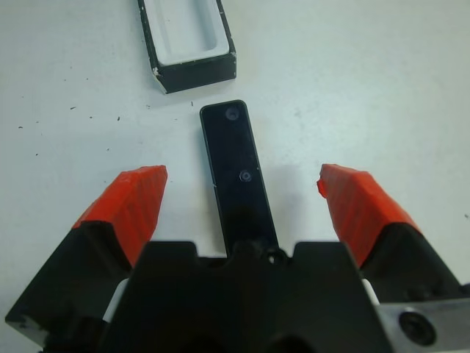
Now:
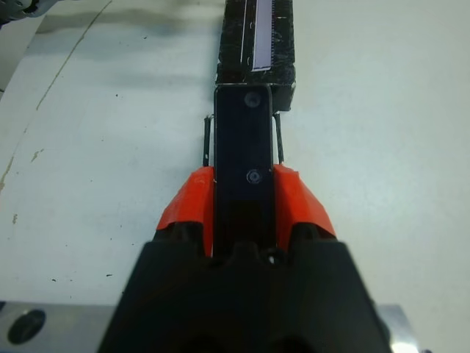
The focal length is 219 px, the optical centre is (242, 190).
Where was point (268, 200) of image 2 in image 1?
moved
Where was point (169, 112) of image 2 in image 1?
out of view
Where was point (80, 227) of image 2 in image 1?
[31, 80]
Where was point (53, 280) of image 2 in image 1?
[20, 129]
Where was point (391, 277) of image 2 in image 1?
[324, 58]
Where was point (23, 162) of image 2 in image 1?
out of view
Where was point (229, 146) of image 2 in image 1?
moved
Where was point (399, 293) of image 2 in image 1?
[332, 68]
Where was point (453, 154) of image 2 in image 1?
out of view
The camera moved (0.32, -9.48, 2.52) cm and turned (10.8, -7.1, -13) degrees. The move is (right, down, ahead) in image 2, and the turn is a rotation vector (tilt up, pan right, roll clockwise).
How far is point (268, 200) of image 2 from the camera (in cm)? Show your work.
In image 1: it moved, so can't triangulate
Estimated depth ≈ 10.8 cm
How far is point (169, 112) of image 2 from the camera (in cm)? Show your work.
In image 1: out of view, so can't triangulate
Estimated depth ≈ 17.1 cm
